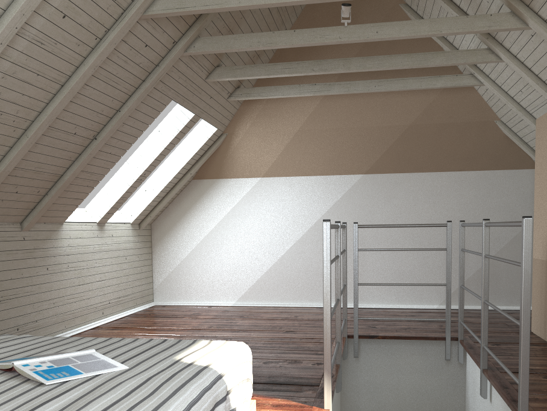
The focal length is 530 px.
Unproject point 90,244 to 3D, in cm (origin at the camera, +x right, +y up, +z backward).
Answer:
(-150, -32, -433)

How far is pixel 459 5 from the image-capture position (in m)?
3.61

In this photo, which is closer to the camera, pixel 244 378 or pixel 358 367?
pixel 244 378

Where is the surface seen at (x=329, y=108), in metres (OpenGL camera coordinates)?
(0.50, 0.86, -4.86)

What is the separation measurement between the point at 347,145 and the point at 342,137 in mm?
97

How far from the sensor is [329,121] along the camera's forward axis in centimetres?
492

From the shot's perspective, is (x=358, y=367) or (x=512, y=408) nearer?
(x=512, y=408)

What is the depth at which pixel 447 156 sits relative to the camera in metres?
4.96

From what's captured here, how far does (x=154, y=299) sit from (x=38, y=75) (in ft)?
10.9

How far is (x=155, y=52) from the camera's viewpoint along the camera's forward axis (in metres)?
3.25

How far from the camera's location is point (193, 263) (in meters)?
5.46

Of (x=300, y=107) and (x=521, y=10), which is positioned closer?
(x=521, y=10)

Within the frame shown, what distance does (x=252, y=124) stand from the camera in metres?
5.05

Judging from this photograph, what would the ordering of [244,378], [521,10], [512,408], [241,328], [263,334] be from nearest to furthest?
[244,378]
[512,408]
[521,10]
[263,334]
[241,328]

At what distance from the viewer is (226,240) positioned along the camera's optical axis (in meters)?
5.40

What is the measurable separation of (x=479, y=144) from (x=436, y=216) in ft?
2.43

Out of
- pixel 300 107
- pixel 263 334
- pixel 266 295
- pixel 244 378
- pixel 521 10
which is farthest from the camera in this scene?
pixel 266 295

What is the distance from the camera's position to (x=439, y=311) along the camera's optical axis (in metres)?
4.79

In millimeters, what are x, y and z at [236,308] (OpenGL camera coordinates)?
(-368, -1018, -5173)

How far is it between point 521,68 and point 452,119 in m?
1.21

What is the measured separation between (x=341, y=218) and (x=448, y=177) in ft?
3.49

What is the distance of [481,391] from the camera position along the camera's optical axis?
284 cm

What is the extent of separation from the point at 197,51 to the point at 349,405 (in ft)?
9.36
